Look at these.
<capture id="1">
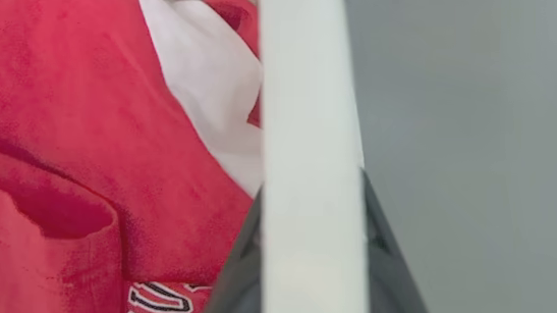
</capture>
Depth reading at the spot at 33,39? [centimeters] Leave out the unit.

19.4

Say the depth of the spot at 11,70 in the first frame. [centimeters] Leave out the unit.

19.7

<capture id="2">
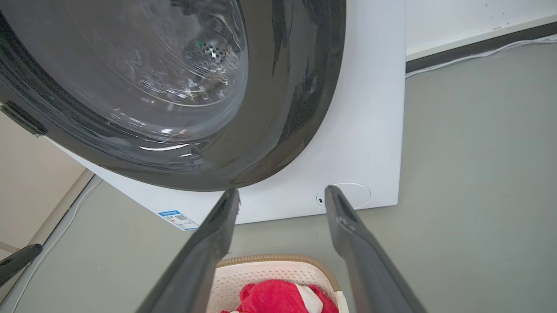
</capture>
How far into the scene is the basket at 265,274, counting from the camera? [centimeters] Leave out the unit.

35.5

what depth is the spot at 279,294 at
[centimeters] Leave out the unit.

34.8

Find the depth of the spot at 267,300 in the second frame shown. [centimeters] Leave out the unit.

35.0

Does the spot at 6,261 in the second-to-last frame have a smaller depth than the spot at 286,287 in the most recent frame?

yes

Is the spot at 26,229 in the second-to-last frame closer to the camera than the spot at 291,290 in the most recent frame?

yes

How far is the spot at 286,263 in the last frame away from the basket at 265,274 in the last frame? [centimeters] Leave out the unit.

4.8

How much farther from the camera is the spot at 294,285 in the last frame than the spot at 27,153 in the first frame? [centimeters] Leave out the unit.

14.0

